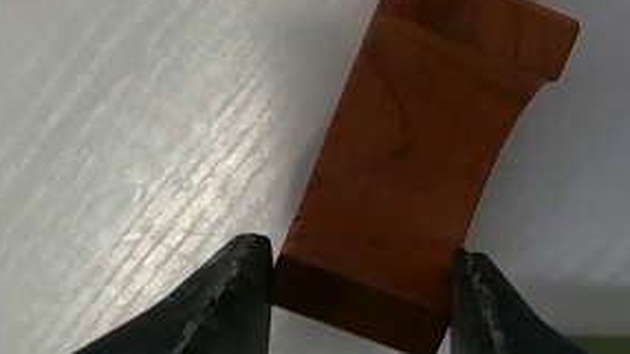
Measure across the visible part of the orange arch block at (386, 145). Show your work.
Physical span ~ 2.9 cm
Edges: (331, 123), (486, 185)
Apparent span = sqrt((486 - 331)**2 + (185 - 123)**2) = 167 px
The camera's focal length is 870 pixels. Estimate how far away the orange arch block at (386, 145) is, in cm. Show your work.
Depth = focal length * physical span / apparent span = 870 * 2.9 / 167 = 15.1 cm
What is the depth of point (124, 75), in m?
0.16
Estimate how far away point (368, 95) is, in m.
0.15
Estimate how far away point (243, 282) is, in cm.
12.4
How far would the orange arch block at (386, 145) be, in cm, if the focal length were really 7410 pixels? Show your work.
Depth = focal length * physical span / apparent span = 7410 * 2.9 / 167 = 128.7 cm
